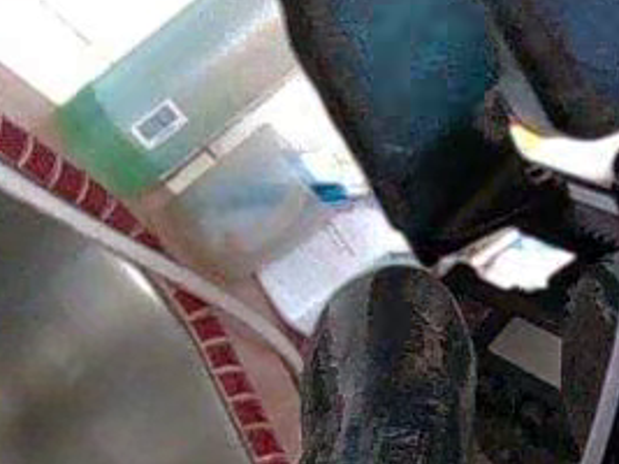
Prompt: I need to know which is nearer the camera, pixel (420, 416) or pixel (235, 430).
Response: pixel (420, 416)

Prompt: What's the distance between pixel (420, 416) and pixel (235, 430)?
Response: about 16.8 inches

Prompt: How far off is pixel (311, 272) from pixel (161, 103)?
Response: about 7.6 inches

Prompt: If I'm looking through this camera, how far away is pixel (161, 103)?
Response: about 20.1 inches

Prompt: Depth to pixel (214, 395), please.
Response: about 19.7 inches

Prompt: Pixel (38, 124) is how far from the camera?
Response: about 19.9 inches

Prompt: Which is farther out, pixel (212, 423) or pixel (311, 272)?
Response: pixel (311, 272)

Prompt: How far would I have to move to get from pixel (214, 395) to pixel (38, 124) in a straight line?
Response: about 6.4 inches

